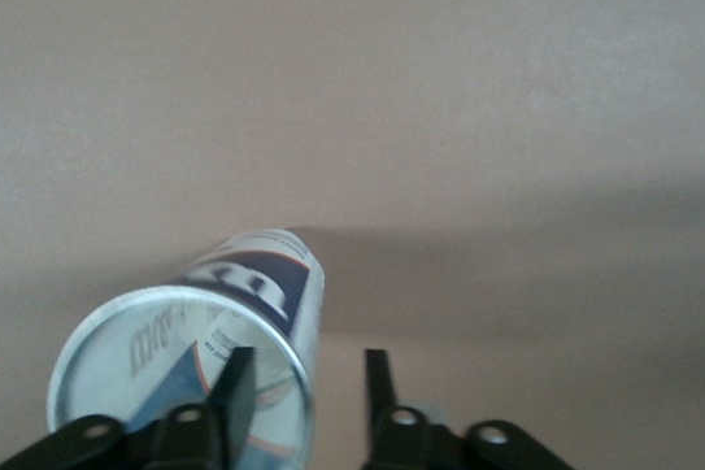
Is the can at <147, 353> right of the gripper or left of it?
Left.
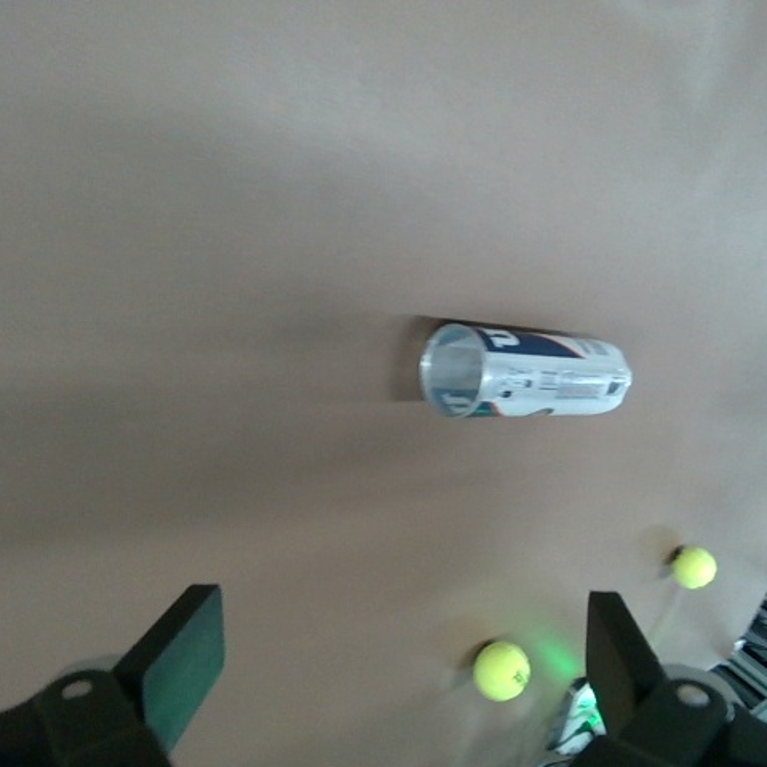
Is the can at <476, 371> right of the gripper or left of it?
Right.
